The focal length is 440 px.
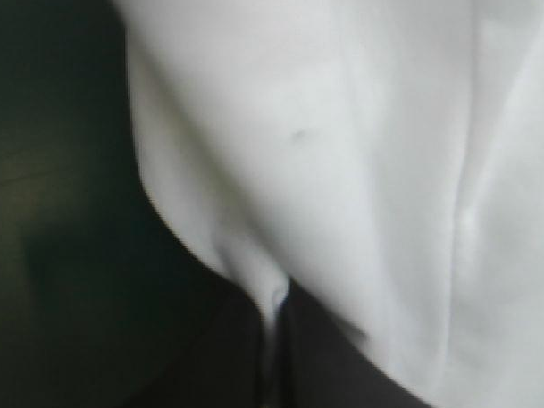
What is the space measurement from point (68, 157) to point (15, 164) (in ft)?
0.04

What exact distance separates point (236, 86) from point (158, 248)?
47 mm

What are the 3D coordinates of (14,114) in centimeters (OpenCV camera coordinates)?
(-6.1, -2.1, 10.5)

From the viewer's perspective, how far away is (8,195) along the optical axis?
0.11 metres

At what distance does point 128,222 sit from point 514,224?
11.2 cm

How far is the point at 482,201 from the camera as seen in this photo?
0.13 metres

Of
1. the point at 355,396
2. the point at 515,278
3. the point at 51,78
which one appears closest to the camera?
the point at 355,396

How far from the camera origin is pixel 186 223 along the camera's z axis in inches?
4.42

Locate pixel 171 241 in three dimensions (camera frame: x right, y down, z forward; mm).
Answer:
(-27, 10, 117)

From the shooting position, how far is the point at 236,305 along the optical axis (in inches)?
3.75

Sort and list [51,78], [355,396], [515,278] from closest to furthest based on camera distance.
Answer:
[355,396] → [51,78] → [515,278]

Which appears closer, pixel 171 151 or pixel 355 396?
pixel 355 396

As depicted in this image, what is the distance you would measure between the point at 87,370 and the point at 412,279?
9.4 cm

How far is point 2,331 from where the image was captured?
0.383 feet

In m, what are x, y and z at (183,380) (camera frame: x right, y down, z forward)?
(-0.014, 0.027, 0.069)

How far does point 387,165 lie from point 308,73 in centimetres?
3.5

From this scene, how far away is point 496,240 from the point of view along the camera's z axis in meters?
0.14

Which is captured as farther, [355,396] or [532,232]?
[532,232]

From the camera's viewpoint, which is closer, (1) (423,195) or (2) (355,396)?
(2) (355,396)

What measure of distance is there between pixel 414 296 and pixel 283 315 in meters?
0.06

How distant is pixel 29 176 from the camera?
10.9 cm

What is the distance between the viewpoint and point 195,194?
112mm

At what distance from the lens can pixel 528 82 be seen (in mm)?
128
